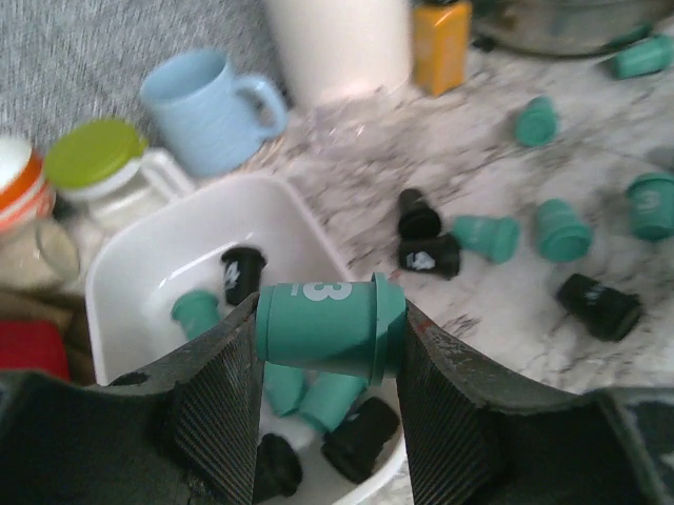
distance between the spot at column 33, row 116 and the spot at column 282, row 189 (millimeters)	301
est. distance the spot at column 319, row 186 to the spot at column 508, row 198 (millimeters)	169
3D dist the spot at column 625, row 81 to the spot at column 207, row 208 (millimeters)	419
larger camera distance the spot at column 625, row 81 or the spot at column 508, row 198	spot at column 625, row 81
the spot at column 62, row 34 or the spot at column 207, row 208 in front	spot at column 207, row 208
